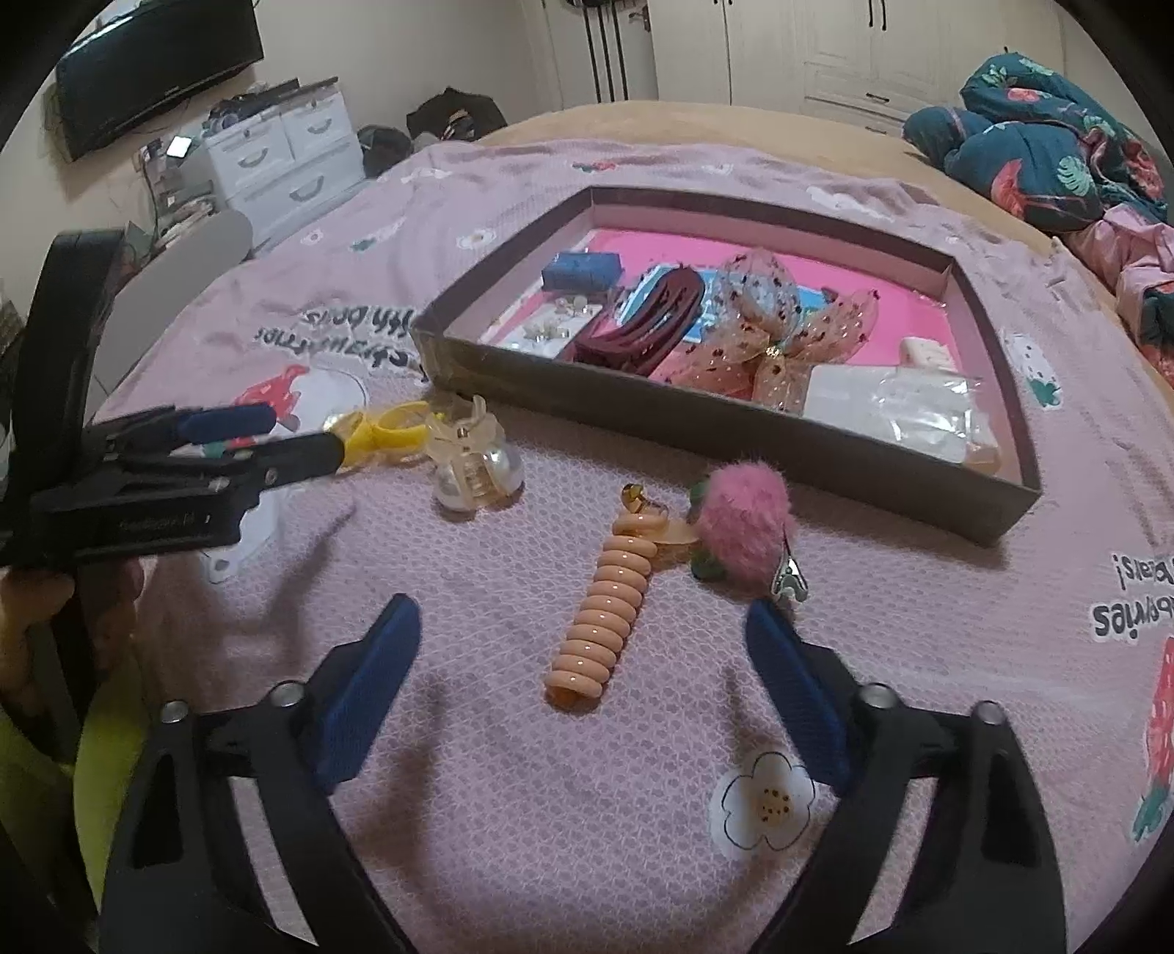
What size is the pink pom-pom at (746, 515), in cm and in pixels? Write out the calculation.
True size: about 3.8 cm
Edges: (728, 572), (763, 463)
Apparent size = sqrt((763 - 728)^2 + (572 - 463)^2) = 114 px
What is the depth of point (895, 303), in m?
0.240
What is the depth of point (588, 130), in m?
0.730
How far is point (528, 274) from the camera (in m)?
0.285
